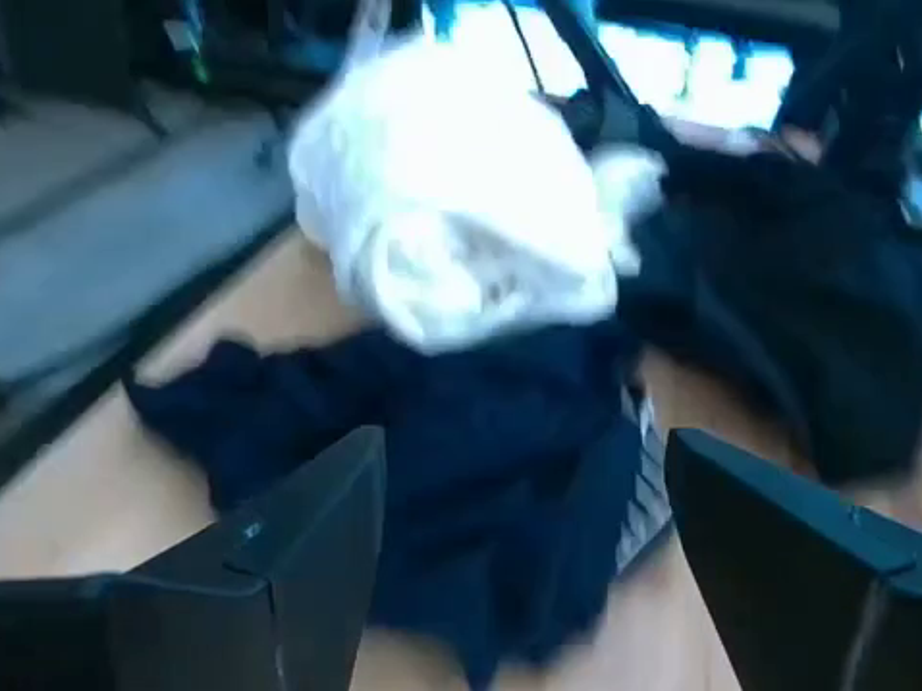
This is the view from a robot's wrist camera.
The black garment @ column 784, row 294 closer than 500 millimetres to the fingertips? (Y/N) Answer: Y
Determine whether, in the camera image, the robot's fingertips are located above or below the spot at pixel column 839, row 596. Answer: above
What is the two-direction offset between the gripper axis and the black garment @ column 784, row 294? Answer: 132 millimetres to the right, 27 millimetres down
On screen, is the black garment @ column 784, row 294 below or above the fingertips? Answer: above
